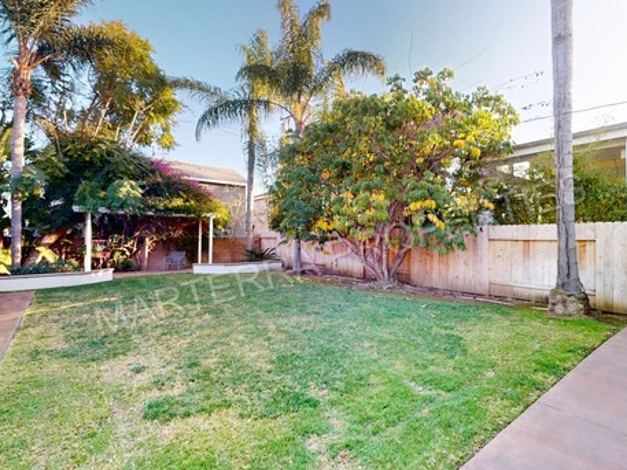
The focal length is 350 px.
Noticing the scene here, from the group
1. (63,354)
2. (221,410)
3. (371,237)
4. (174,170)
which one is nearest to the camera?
(221,410)

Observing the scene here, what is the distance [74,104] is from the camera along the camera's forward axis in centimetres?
1375

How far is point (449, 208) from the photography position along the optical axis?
7.74 metres

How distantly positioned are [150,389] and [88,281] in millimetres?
9170

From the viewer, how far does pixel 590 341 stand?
13.9 feet

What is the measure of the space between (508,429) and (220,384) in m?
2.54

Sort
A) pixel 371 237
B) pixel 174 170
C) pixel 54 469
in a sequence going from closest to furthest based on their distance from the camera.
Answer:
1. pixel 54 469
2. pixel 371 237
3. pixel 174 170

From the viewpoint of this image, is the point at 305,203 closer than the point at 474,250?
No

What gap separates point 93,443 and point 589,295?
301 inches

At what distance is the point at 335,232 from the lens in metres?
10.0

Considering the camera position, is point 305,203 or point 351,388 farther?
point 305,203

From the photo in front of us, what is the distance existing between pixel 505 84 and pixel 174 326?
29.3 ft

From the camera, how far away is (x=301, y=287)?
9527 millimetres

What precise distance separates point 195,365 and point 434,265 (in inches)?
266

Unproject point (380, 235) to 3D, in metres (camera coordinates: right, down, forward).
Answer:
(1.86, 0.00, 9.35)

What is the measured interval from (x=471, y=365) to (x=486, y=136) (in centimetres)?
595

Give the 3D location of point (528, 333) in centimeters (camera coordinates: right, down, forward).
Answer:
(300, 137, 462)

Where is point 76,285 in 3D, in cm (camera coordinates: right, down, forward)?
(-671, 144, 1054)

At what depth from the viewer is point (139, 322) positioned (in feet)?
19.9

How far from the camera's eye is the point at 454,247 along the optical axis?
8315 millimetres

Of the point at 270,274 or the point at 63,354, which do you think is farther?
the point at 270,274

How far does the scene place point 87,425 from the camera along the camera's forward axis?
9.21ft

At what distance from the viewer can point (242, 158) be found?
45.4 ft
